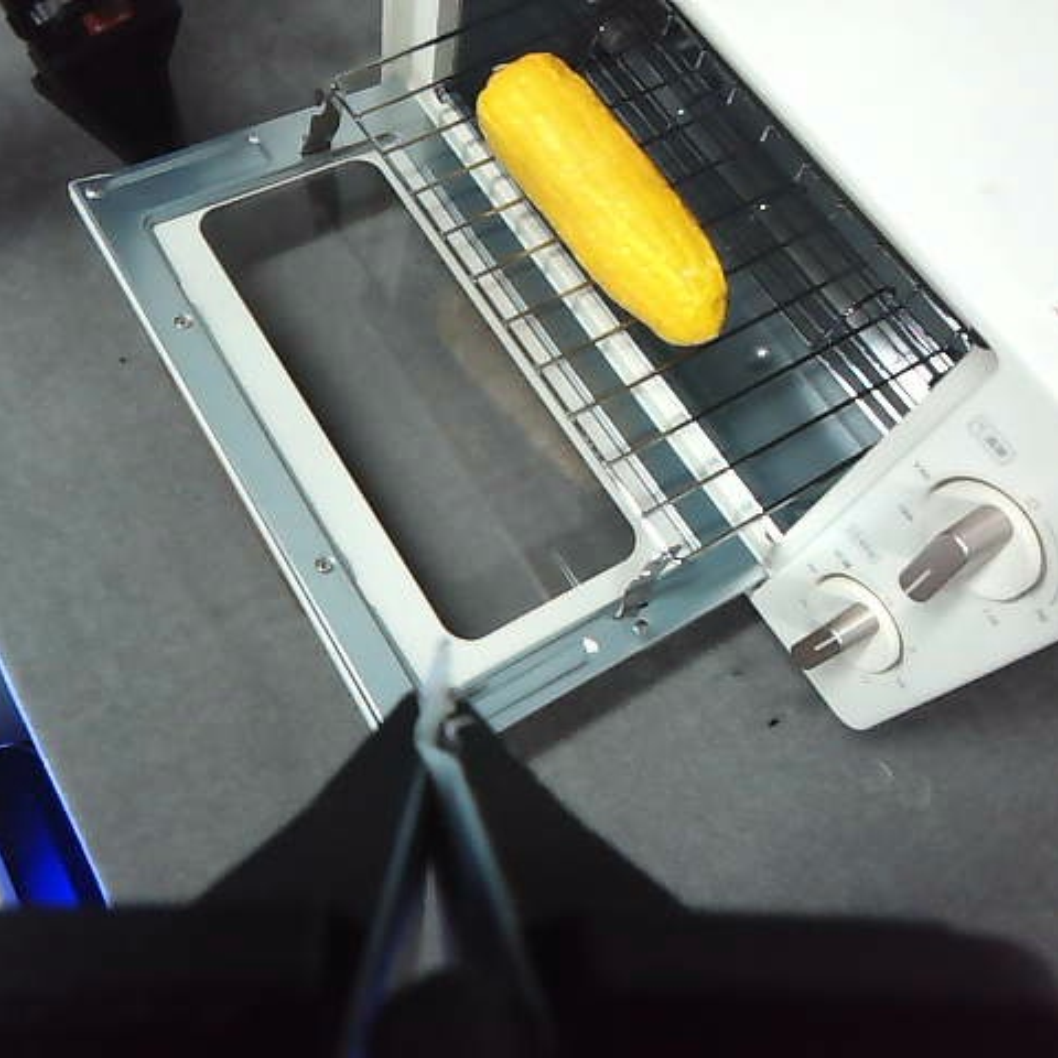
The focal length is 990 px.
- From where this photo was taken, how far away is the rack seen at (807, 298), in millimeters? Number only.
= 468
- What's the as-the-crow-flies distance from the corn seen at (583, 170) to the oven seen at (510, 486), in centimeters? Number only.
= 13.6
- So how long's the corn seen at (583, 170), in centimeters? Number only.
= 12.9
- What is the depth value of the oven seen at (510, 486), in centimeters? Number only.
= 43.7
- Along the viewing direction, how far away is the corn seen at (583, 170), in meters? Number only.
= 0.361
